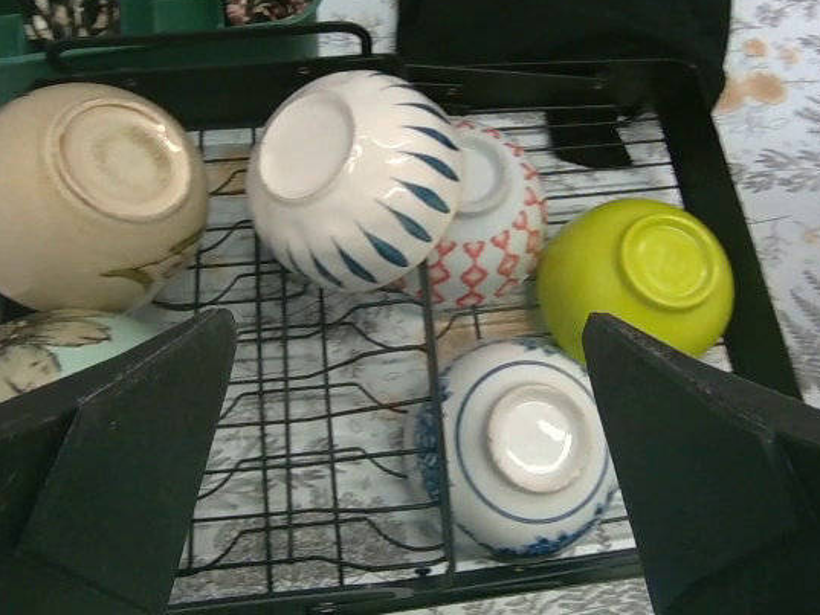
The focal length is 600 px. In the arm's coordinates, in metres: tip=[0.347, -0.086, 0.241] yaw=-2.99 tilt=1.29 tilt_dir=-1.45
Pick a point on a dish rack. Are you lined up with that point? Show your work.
Dish rack: pixel (306, 522)
Going straight down, the gripper lands at: (380, 434)
Offset right in the image ≈ -0.040 m
Offset up in the image ≈ -0.048 m
Image right, in the arm's axes = (cos(yaw), sin(yaw)) = (cos(-2.99), sin(-2.99)) = (-0.989, -0.151)
Image up, in the arm's axes = (-sin(yaw), cos(yaw)) = (0.151, -0.989)
Move = offset right × image right + offset up × image up = -0.040 × (-0.989, -0.151) + (-0.048) × (0.151, -0.989) = (0.032, 0.054) m
New position = tip + move = (0.347, -0.086) + (0.032, 0.054) = (0.379, -0.032) m
Length of the move = √(0.032² + 0.054²) = 0.063 m
Lined up (within 0.02 m)? 0.063 ≥ 0.02, so no
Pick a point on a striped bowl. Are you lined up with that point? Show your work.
Striped bowl: pixel (356, 165)
Going straight down, the gripper lands at: (380, 434)
Offset right in the image ≈ -0.017 m
Offset up in the image ≈ 0.094 m
Image right, in the arm's axes = (cos(yaw), sin(yaw)) = (cos(-2.99), sin(-2.99)) = (-0.989, -0.151)
Image up, in the arm's axes = (-sin(yaw), cos(yaw)) = (0.151, -0.989)
Move = offset right × image right + offset up × image up = -0.017 × (-0.989, -0.151) + 0.094 × (0.151, -0.989) = (0.031, -0.090) m
New position = tip + move = (0.347, -0.086) + (0.031, -0.090) = (0.378, -0.176) m
Length of the move = √(0.031² + (-0.090)²) = 0.095 m
Lined up (within 0.02 m)? 0.095 ≥ 0.02, so no
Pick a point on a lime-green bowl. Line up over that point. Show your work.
Lime-green bowl: pixel (634, 260)
Going straight down, the gripper lands at: (380, 434)
Offset right in the image ≈ 0.125 m
Offset up in the image ≈ 0.076 m
Image right, in the arm's axes = (cos(yaw), sin(yaw)) = (cos(-2.99), sin(-2.99)) = (-0.989, -0.151)
Image up, in the arm's axes = (-sin(yaw), cos(yaw)) = (0.151, -0.989)
Move = offset right × image right + offset up × image up = 0.125 × (-0.989, -0.151) + 0.076 × (0.151, -0.989) = (-0.112, -0.094) m
New position = tip + move = (0.347, -0.086) + (-0.112, -0.094) = (0.235, -0.180) m
Length of the move = √((-0.112)² + (-0.094)²) = 0.146 m
Lined up already (within 0.02 m)? 0.146 ≥ 0.02, so no
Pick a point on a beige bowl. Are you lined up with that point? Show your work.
Beige bowl: pixel (78, 194)
Going straight down, the gripper lands at: (380, 434)
Offset right in the image ≈ -0.131 m
Offset up in the image ≈ 0.078 m
Image right, in the arm's axes = (cos(yaw), sin(yaw)) = (cos(-2.99), sin(-2.99)) = (-0.989, -0.151)
Image up, in the arm's axes = (-sin(yaw), cos(yaw)) = (0.151, -0.989)
Move = offset right × image right + offset up × image up = -0.131 × (-0.989, -0.151) + 0.078 × (0.151, -0.989) = (0.141, -0.057) m
New position = tip + move = (0.347, -0.086) + (0.141, -0.057) = (0.488, -0.143) m
Length of the move = √(0.141² + (-0.057)²) = 0.152 m
Lined up (within 0.02 m)? 0.152 ≥ 0.02, so no
